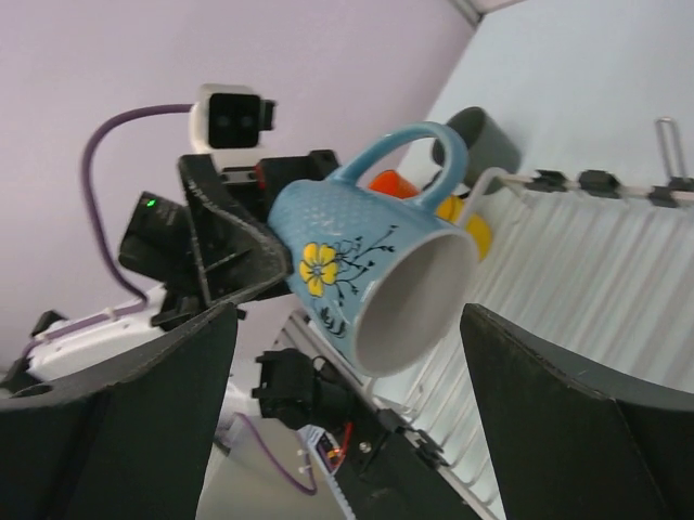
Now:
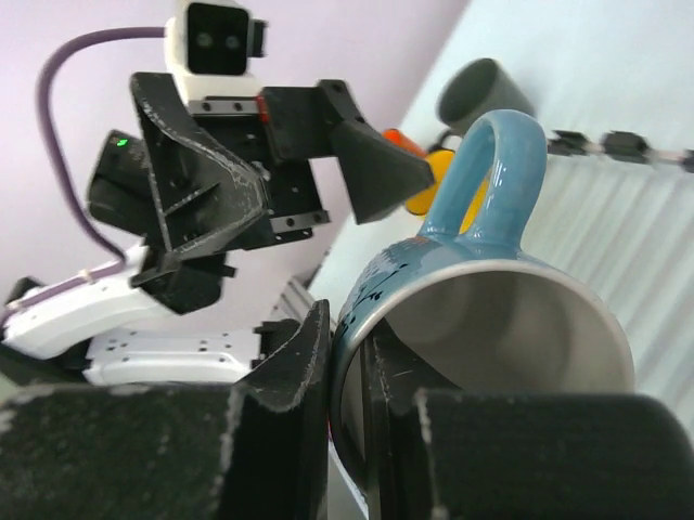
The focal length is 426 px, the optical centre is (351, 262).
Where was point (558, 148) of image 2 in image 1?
[540, 186]
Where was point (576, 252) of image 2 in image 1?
[561, 281]
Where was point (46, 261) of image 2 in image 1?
[56, 293]
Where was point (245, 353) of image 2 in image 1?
[247, 382]
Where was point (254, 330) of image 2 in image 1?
[255, 360]
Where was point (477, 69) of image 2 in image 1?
[467, 117]
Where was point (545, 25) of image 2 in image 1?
[527, 79]
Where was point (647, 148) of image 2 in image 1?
[619, 185]
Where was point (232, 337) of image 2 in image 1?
[235, 367]
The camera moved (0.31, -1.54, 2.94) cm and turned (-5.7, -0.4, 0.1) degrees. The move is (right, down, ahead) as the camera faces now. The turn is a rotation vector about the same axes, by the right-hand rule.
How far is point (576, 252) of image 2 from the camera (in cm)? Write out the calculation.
In image 1: (561, 281)
Lens distortion: small
Without the rotation = (561, 281) rotated by (5.7, 0.4, -0.1) degrees = (565, 238)
Disparity in y = 238 - 252 = -14 px
Pixels from centre = 238 - 262 = -24 px
Depth = (focal length * move down - pixels from centre * move ahead) / disparity = (426 * (-1.54) - (-24) * 2.94) / (-14) = (-656.04 - (-70.56)) / (-14) = -585.48 / (-14) = 41.8 cm
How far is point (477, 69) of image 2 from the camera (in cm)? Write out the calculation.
In image 1: (467, 117)
Lens distortion: small
Without the rotation = (467, 117) rotated by (5.7, 0.4, -0.1) degrees = (475, 67)
Disparity in x = 475 - 477 = -2 px, too small to triangulate
Depth by eye ≈ 52.0 cm
